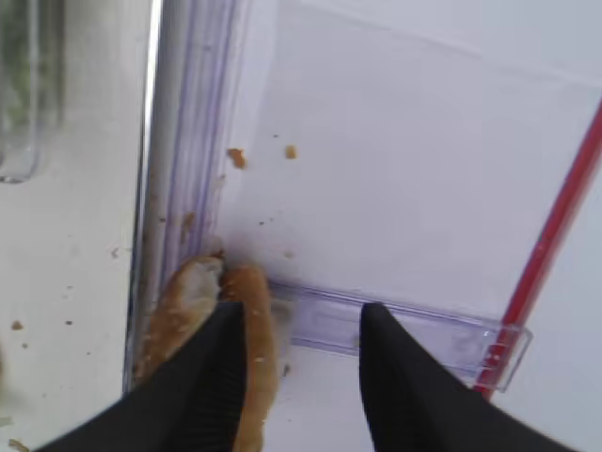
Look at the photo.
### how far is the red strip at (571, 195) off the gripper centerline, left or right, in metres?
0.121 m to the right or so.

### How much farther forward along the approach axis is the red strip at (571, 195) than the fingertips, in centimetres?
Approx. 9.7 cm.

